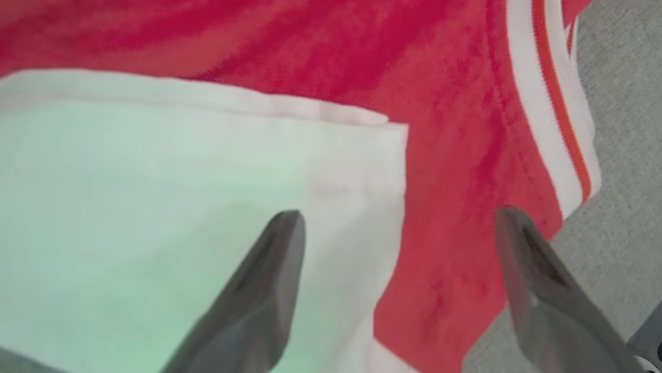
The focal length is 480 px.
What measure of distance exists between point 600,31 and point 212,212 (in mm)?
148

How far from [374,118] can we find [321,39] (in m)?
0.028

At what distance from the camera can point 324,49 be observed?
0.457 ft

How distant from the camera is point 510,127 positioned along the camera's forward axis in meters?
0.154

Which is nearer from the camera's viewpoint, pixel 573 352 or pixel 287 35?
pixel 573 352

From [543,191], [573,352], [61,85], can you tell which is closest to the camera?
[573,352]

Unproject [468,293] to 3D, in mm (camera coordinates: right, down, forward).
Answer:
(45, 35, 157)

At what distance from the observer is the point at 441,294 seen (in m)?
0.156

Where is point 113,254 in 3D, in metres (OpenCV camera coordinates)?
(-0.054, 0.017, 0.132)

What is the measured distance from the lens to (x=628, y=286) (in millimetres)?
176

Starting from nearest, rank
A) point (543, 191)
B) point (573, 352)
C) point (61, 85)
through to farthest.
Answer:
point (573, 352) → point (61, 85) → point (543, 191)

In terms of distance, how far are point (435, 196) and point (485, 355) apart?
60 mm

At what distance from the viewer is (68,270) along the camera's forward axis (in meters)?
0.130

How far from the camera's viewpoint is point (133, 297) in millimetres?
134

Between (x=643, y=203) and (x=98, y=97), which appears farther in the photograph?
(x=643, y=203)

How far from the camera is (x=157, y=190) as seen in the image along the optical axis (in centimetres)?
13.2

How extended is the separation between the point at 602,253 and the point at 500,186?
55 millimetres

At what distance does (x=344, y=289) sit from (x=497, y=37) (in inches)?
3.72

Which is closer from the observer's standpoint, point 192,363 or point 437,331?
point 192,363

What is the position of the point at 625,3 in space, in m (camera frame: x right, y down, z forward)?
(0.112, -0.070, 0.162)

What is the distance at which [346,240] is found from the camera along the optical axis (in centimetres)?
14.6

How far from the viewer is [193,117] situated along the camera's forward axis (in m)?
0.132

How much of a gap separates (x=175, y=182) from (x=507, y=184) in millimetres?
102
